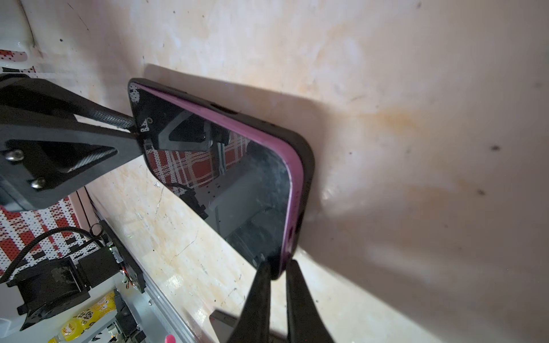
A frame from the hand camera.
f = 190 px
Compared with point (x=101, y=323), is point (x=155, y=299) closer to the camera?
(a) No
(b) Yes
b

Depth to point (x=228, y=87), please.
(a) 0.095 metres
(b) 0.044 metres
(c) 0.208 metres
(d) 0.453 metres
a

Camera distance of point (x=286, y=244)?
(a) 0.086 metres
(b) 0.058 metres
a

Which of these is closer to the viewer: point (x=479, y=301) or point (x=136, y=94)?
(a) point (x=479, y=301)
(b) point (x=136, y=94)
a

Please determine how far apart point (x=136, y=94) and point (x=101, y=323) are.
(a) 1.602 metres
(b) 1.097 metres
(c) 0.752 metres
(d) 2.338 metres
b

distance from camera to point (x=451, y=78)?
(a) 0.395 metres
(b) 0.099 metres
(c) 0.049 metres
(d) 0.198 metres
c

